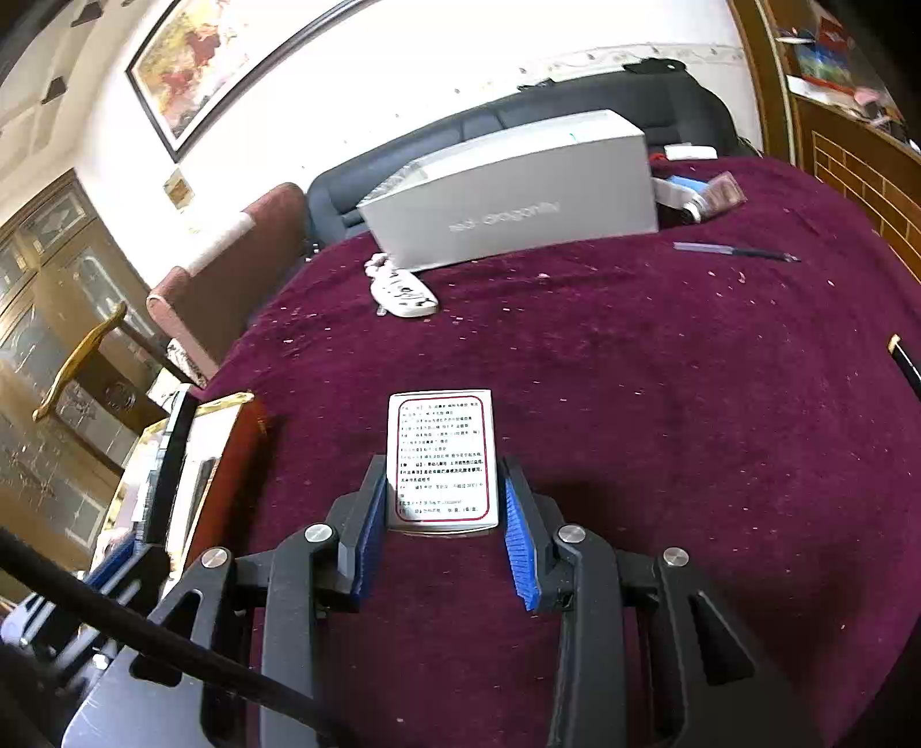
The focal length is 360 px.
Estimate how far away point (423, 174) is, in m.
0.446
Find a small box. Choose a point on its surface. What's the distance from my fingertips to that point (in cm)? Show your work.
Where the fingertips would meet: at (445, 475), depth ~ 12.9 cm
Small box: at (442, 458), depth ~ 10.9 cm
Ahead = object depth - fingertip depth = 10.9 - 12.9 = -2.0 cm
Right of the fingertips ~ -0.1 cm
Down from the fingertips ~ -1.1 cm
Distance = sqrt(ahead**2 + right**2 + down**2) = sqrt((-2.0)**2 + (-0.1)**2 + (-1.1)**2) = 2.3 cm
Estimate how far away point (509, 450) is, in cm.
19.4
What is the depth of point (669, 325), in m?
0.199
